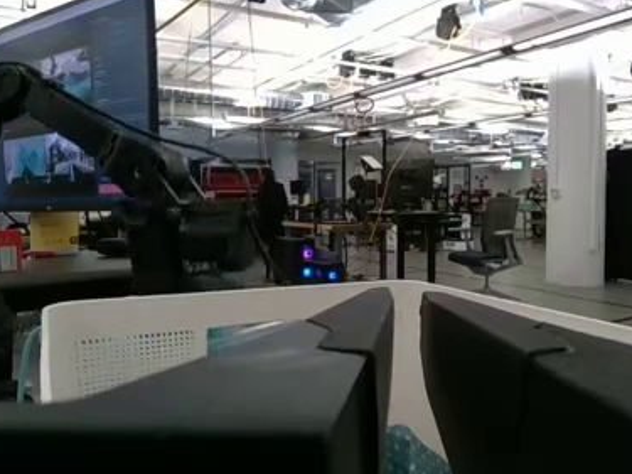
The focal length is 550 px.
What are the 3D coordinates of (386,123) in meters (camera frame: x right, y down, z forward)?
(0.774, -1.227, 5.873)

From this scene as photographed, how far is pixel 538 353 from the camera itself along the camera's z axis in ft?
0.21

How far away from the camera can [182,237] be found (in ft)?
1.86

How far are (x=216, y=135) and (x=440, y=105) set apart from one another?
94.79 inches

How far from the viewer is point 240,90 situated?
558.0 cm

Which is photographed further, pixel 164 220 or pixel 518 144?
pixel 518 144

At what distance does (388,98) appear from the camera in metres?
5.83

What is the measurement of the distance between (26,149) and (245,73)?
4611 mm

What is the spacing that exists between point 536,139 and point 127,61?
5.77m

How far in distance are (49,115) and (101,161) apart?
80 millimetres

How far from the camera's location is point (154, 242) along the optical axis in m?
0.58

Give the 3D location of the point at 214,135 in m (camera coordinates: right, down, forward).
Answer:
(-1.031, -1.043, 5.687)

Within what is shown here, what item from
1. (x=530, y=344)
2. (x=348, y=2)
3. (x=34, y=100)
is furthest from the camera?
(x=348, y=2)

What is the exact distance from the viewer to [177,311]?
0.44 meters

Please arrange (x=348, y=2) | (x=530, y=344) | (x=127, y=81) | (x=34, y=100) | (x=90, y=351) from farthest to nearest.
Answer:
(x=348, y=2) → (x=127, y=81) → (x=34, y=100) → (x=90, y=351) → (x=530, y=344)

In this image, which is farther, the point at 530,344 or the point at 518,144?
the point at 518,144

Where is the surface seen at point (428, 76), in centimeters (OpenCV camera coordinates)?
(120.6, -170.6, 570.7)

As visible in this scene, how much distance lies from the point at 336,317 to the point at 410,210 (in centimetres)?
515.7

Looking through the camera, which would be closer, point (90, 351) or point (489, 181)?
point (90, 351)

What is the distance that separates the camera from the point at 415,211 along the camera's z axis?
5054 millimetres

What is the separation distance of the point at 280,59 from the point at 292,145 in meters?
0.89

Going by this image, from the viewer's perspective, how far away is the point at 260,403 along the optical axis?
4.6 centimetres

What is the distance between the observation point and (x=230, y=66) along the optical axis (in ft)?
18.21
